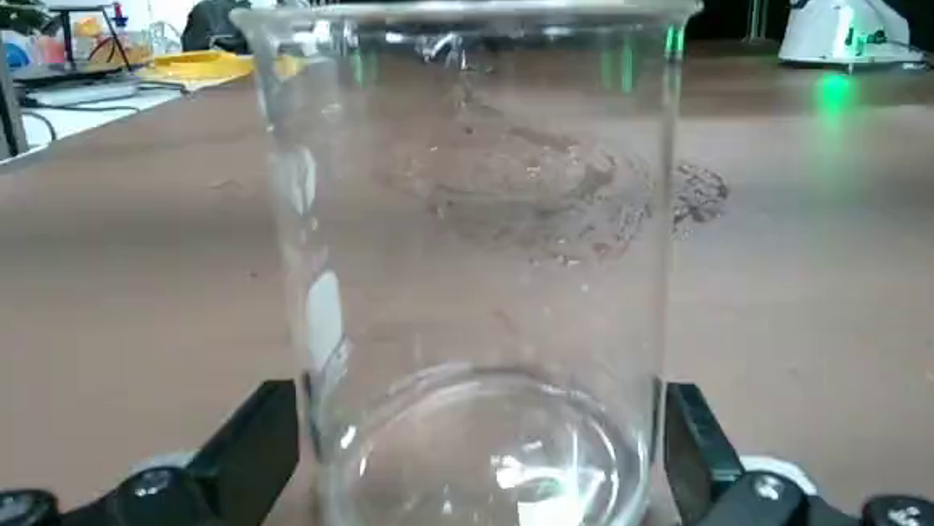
fingertips → the liquid seen at (487, 467):
2 cm
